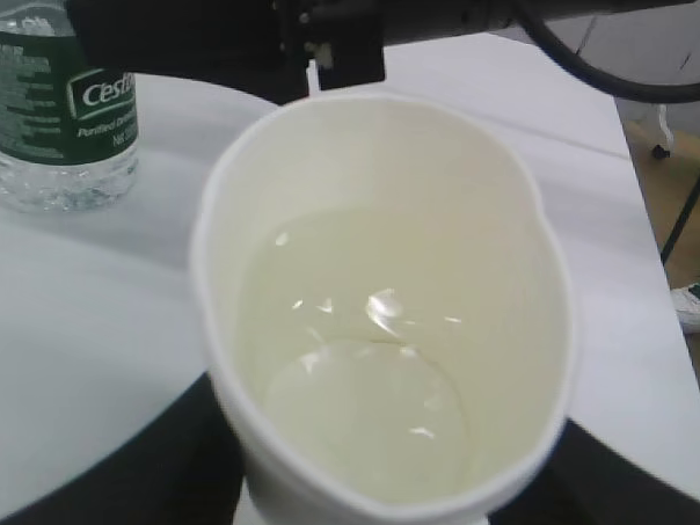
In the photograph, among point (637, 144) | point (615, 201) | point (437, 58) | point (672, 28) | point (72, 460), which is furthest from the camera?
point (637, 144)

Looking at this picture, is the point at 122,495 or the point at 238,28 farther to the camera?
the point at 238,28

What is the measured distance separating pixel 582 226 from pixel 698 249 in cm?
143.1

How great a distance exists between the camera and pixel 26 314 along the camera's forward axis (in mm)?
216

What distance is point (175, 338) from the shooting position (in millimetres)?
222

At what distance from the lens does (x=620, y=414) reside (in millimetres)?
235

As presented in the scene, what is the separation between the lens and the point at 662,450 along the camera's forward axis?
22.6 centimetres

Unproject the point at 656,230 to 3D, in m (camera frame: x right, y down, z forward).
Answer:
(0.822, -0.087, 1.539)

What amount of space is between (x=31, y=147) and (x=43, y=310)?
65 mm

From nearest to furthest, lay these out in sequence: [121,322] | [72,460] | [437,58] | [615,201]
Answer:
[72,460] → [121,322] → [615,201] → [437,58]

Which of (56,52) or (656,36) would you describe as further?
(656,36)

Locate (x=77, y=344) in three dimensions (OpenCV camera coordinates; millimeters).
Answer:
(-100, 30, 212)

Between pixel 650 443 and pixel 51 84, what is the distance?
0.27 meters

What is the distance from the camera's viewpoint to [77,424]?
19.2 centimetres

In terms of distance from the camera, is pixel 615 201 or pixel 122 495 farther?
pixel 615 201

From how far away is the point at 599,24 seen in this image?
1562 mm

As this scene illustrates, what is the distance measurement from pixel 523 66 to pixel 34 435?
41.0cm

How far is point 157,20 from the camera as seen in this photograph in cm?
18.7

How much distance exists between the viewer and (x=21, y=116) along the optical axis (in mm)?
219

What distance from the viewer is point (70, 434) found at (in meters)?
0.19

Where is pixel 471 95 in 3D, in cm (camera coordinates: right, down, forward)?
(8.6, -11.8, 40.2)

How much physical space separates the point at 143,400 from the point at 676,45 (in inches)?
74.75

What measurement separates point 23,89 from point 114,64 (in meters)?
0.04
